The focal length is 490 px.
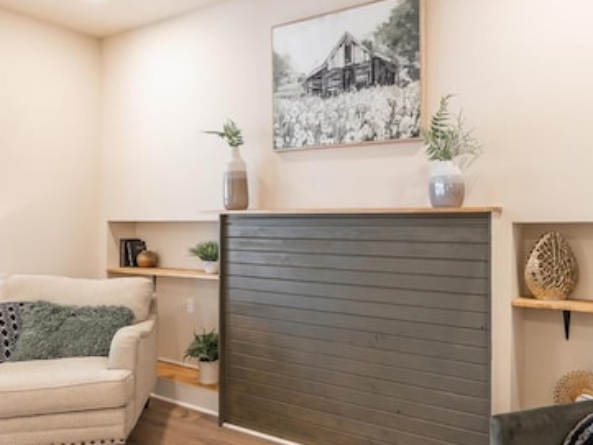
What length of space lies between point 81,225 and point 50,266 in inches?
15.8

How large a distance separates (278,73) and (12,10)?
2.11 meters

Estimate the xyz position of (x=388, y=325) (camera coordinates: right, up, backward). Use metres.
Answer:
(0.49, -0.54, -2.53)

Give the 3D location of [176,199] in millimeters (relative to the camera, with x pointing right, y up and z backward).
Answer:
(-869, 169, -3842)

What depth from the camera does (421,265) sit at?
7.94ft

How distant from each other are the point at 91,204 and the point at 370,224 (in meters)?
2.73

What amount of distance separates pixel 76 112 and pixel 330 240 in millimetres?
2660

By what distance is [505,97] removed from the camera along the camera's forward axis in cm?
232

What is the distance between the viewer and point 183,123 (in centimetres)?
381

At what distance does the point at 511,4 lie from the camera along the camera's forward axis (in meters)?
2.31

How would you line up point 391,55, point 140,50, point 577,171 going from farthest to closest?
point 140,50 → point 391,55 → point 577,171

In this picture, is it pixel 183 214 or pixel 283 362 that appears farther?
pixel 183 214

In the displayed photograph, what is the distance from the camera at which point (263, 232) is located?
307 cm

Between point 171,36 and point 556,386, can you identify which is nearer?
point 556,386

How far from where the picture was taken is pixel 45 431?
2629mm

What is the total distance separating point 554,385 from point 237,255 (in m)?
1.97

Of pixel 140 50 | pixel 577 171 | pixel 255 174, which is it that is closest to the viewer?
pixel 577 171

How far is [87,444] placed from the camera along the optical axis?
265 centimetres

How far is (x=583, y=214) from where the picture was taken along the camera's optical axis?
2089 mm

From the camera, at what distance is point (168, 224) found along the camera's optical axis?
4.15 meters

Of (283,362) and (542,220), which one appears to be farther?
(283,362)

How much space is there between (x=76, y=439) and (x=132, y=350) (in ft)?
1.59

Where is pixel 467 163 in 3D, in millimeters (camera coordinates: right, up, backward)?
(879, 303, -2442)
